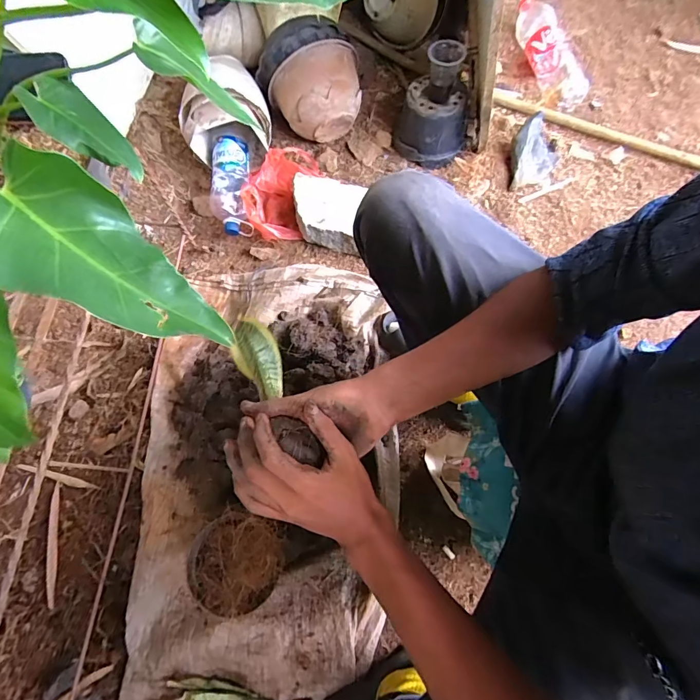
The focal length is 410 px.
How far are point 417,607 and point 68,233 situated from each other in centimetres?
38.8

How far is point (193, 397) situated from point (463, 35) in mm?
1189

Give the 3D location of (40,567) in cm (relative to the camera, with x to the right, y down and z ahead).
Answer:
(-57.9, 40.6, 76.5)

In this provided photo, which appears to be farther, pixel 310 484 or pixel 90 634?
pixel 90 634

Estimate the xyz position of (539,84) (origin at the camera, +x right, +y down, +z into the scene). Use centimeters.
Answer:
(49.5, -69.6, 107.0)

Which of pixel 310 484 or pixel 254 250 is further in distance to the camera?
pixel 254 250

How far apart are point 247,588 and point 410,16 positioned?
1.289 metres

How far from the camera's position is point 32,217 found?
28.7cm

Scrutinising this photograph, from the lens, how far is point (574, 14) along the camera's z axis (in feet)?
3.619

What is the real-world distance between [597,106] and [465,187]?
44.5 cm

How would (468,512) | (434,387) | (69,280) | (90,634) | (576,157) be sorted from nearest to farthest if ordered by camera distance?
(69,280) → (434,387) → (468,512) → (90,634) → (576,157)

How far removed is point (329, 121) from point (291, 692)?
111.2 cm

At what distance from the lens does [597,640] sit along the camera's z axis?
0.363 meters

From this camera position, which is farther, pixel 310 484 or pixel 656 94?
pixel 656 94

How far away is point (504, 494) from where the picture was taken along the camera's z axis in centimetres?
61.1

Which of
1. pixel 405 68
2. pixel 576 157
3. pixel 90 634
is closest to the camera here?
pixel 90 634

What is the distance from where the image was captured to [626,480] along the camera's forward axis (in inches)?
14.42

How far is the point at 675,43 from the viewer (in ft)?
3.437

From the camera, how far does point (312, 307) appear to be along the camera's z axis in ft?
2.900

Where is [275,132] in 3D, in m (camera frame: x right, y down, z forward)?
(-0.189, -0.552, 1.040)

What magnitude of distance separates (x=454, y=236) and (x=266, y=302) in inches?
20.52

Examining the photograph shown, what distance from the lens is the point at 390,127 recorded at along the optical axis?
1.034m

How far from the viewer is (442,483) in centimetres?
74.4
